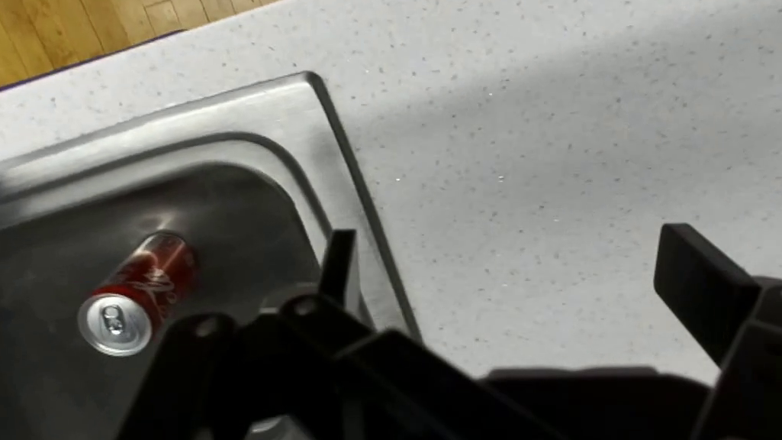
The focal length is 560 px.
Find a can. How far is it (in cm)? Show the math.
Pixel: (127, 306)
Opposite edges: (92, 346), (189, 247)
Span in the image = √((189 − 92)² + (346 − 247)²) = 139 px
Real span ≈ 11.1 cm
Distance = focal length × real span ÷ span in the image = 560 × 11.1 ÷ 139 = 44.7 cm
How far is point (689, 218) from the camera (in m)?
0.368
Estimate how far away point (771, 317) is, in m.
0.103
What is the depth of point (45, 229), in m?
0.502
